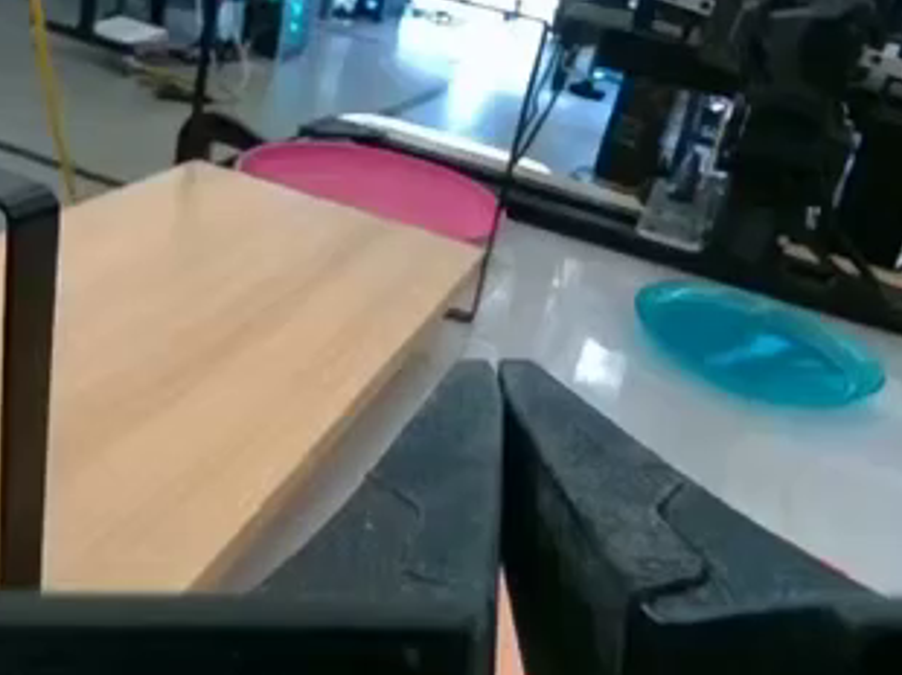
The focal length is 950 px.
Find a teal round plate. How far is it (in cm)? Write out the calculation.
Pixel: (746, 341)
Edge pixels: (639, 309), (880, 389)
Size in pixels = √((880 - 639)² + (389 - 309)²) = 254 px
Real size ≈ 15.3 cm
Depth = focal length × real size / size in pixels = 950 × 15.3 / 254 = 57.2 cm
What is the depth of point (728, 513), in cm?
6.9
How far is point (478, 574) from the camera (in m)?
0.061
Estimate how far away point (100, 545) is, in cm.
28.5
